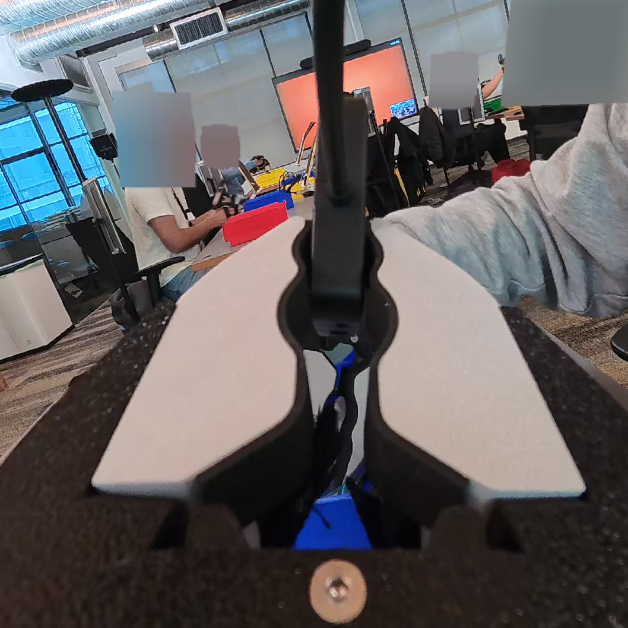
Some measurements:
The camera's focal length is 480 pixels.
The distance between the lens and the spot at 308,250 is 4.7 inches.
The z-distance from the camera to the spot at 291,456 is 2.9 inches.
Seen from the camera, the spot at 360,420 lies at a depth of 14.3 inches.
Looking through the camera, the spot at 294,371 is about 3.2 inches away.
From the lens, the spot at 170,260 is about 83.3 inches away.
For the spot at 105,450 versus the spot at 44,399, the deeper object is the spot at 44,399.
In the real scene, the spot at 170,260 and the spot at 360,420 are separated by 74.9 inches, point to point.
